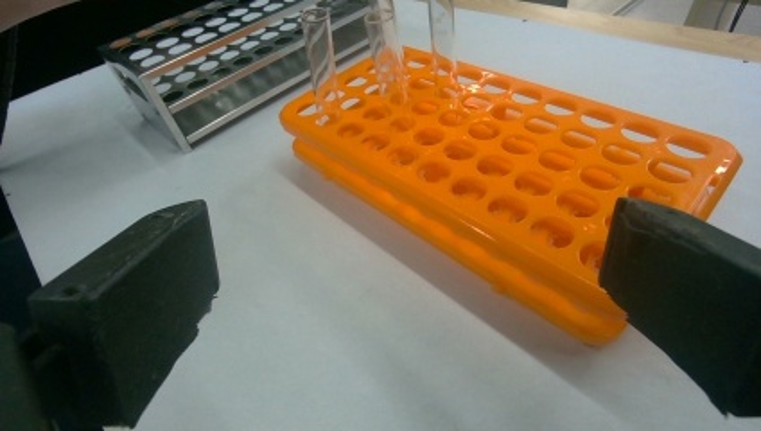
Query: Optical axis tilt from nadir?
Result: About 44°
